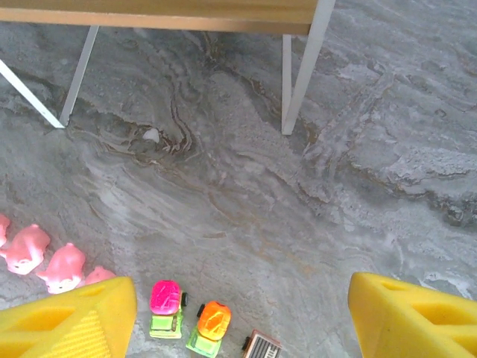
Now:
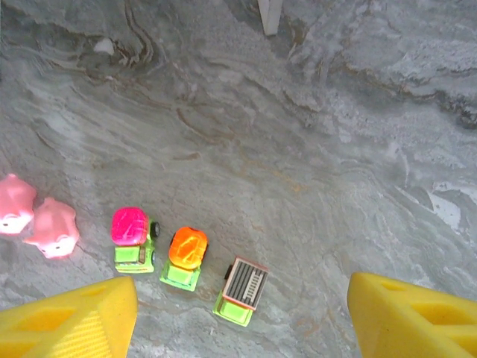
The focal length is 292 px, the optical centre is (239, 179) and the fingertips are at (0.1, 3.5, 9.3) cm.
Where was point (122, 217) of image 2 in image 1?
[161, 289]
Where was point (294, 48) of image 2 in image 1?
[308, 146]
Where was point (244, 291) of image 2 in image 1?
out of view
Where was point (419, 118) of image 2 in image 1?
[412, 213]
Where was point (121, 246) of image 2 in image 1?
[158, 315]
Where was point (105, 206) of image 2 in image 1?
[142, 274]
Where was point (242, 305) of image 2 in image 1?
out of view
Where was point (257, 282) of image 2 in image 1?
[272, 356]
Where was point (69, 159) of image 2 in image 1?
[115, 230]
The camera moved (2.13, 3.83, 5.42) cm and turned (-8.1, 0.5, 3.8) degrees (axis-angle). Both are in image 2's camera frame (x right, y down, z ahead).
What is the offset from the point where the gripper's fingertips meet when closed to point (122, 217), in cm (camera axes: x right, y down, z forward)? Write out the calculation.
Match in image 1: (161, 289)
Lens distortion: small
With the camera's turn undone = (161, 289) rotated by (8.1, -0.5, -3.8) degrees = (167, 249)
Disparity in x = 167 − 122 = 45 px
Pixels from centre = 167 − 239 = -72 px
Depth = (focal length × move right − pixels from centre × move ahead) / disparity = (292 × 2.13 − (-72) × 5.42) / 45 = (621.96 − (-390.24)) / 45 = 1012.2 / 45 = 22.5 cm
Right of the camera = (x − centre x) × depth / focal length = (122 − 239) × 22.5 / 292 = -9.0 cm
Down from the camera = (y − centre y) × depth / focal length = (217 − 179) × 22.5 / 292 = 2.9 cm
From the fingertips = (right, down, depth) − fingertips = (-9.0, 2.9, 22.5) − (0.1, 3.5, 9.3) = (-9.1, -0.6, 13.2) cm
If I closed now, would that point be between the fingertips? no
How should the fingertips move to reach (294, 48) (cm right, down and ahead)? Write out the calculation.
Match in image 1: (308, 146)
Lens distortion: small
With the camera's turn undone = (308, 146) rotated by (8.1, -0.5, -3.8) degrees = (303, 99)
Disparity in y = 99 − 48 = 51 px
Pixels from centre = 99 − 179 = -80 px
Depth = (focal length × move down − pixels from centre × move ahead) / disparity = (292 × 3.83 − (-80) × 5.42) / 51 = (1118.36 − (-433.6)) / 51 = 1551.96 / 51 = 30.4 cm
Right of the camera ≈ 5.7 cm
Down from the camera ≈ -13.8 cm
From the fingertips = (right, down, depth) − fingertips = (5.7, -13.8, 30.4) − (0.1, 3.5, 9.3) = (5.6, -17.3, 21.1) cm
If I closed now, would that point be between the fingertips? no
